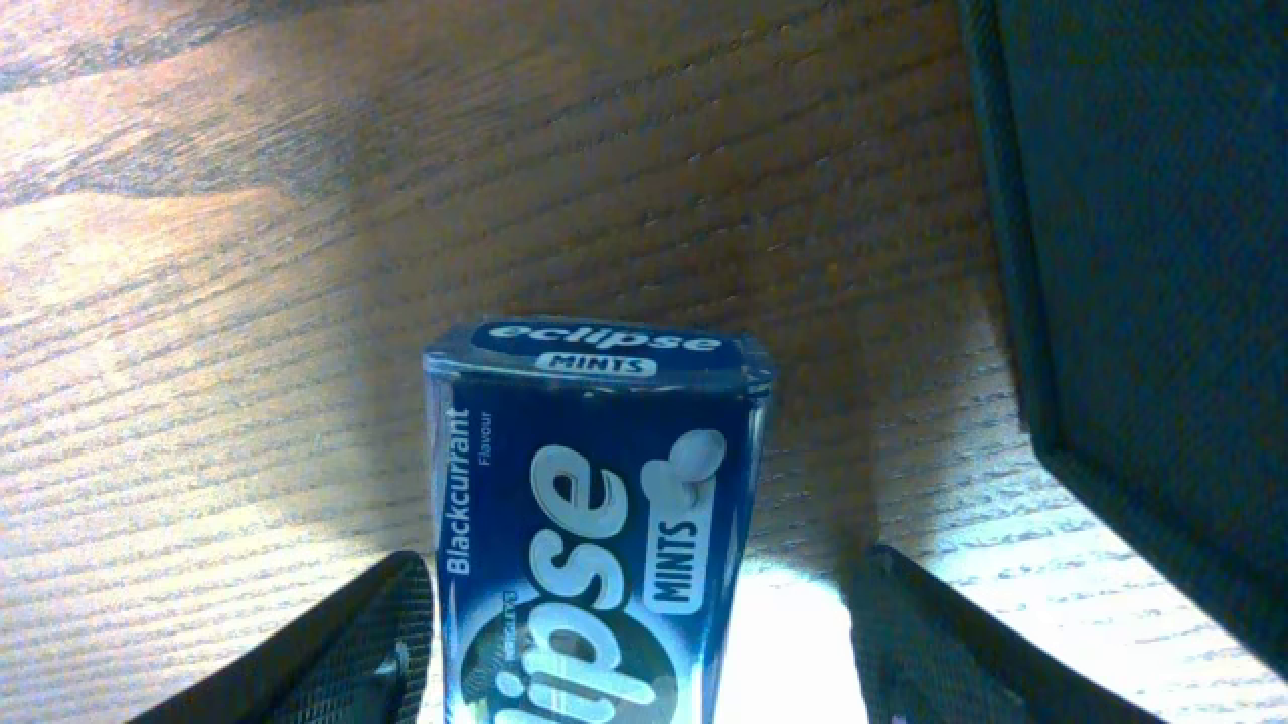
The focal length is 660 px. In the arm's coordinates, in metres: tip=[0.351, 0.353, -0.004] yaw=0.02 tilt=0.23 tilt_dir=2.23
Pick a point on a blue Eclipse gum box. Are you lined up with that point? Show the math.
Blue Eclipse gum box: pixel (596, 415)
Where the gripper would land: (636, 598)
Gap right in the image ≈ -0.001 m
Gap up in the image ≈ 0.034 m
Image right, in the arm's axes = (cos(yaw), sin(yaw)) = (cos(0.02), sin(0.02)) = (1.000, 0.020)
Image up, in the arm's axes = (-sin(yaw), cos(yaw)) = (-0.020, 1.000)
Move = gap right * image right + gap up * image up = -0.001 * (1.000, 0.020) + 0.034 * (-0.020, 1.000) = (-0.002, 0.034) m
Target = tip + move = (0.351, 0.353) + (-0.002, 0.034) = (0.349, 0.387) m
Length of the move = sqrt((-0.002)^2 + 0.034^2) = 0.034 m
Lined up (within 0.02 m)? 0.034 >= 0.02, so no
